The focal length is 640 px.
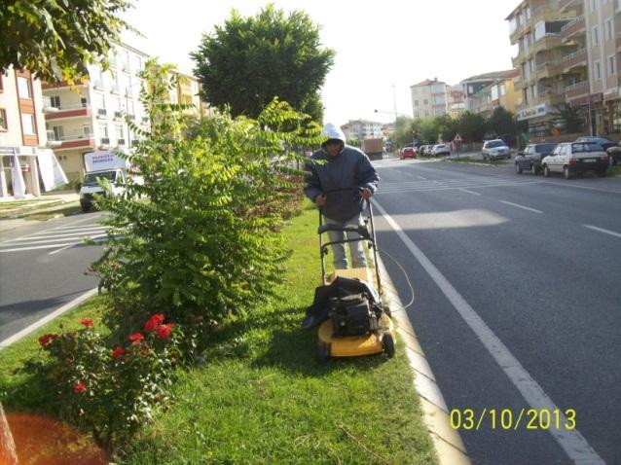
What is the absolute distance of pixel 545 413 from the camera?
4.04m

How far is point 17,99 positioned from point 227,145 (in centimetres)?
4712

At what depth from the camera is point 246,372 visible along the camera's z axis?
4688mm

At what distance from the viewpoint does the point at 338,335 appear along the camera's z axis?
488cm

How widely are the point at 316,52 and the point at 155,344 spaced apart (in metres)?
20.6

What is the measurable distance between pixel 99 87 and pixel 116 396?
65.6m

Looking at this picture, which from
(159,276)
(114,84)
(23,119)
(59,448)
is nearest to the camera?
(59,448)

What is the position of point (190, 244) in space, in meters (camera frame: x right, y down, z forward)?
(-0.94, 0.10, 4.99)

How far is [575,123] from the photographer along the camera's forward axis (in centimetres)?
5159

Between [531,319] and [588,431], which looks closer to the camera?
[588,431]

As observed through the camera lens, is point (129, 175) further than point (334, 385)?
Yes

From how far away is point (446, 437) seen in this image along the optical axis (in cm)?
375

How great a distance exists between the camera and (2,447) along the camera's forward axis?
3057 millimetres

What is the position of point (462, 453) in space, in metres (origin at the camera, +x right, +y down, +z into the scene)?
(0.86, 1.26, 3.61)

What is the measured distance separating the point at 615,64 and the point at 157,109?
1828 inches

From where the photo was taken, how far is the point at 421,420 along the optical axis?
150 inches

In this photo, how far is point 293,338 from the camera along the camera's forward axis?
5523mm

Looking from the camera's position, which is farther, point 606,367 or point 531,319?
point 531,319

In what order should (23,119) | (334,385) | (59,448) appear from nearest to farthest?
1. (59,448)
2. (334,385)
3. (23,119)

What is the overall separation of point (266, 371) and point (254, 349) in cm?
57

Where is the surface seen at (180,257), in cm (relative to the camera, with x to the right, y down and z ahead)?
(-105, 20, 513)

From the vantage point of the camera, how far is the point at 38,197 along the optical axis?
46.2m

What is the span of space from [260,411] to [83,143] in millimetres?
61724
